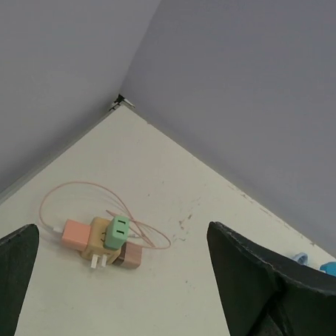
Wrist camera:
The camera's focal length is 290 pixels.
The pink plug at (76,234) — how wide is it in reality?
Around 0.041 meters, I'd say.

Estimate the real-world distance between the pink plug at (76,234) and the brown plug at (132,256).
Roughly 0.108 meters in a straight line.

would the green plug at (118,230) be more than 0.06 meters across
No.

